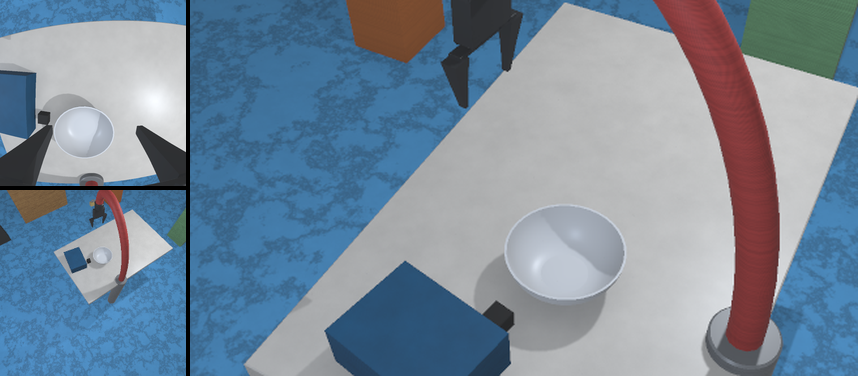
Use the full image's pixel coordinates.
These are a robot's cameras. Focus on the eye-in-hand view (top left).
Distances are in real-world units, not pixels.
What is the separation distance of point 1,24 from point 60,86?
0.944 metres

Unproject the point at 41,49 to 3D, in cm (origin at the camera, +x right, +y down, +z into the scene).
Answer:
(-13.6, -11.7, 34.6)

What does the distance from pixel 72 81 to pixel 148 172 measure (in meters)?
0.446

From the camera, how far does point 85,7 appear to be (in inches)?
33.58

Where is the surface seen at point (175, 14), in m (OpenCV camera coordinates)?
(0.672, -0.620, 0.869)

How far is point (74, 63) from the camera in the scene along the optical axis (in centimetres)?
35.8

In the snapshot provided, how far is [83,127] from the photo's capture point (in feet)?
1.302

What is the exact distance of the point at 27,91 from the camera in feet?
1.031

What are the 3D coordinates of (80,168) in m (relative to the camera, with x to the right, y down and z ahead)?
(-0.042, 0.264, 0.440)

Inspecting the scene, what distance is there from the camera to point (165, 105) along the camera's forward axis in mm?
393

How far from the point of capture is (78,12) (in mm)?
861

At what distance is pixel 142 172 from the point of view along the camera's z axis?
45.6 centimetres

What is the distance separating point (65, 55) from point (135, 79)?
19.9cm

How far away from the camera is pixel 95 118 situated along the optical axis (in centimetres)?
38.9

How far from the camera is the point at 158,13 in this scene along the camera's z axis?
0.870 m
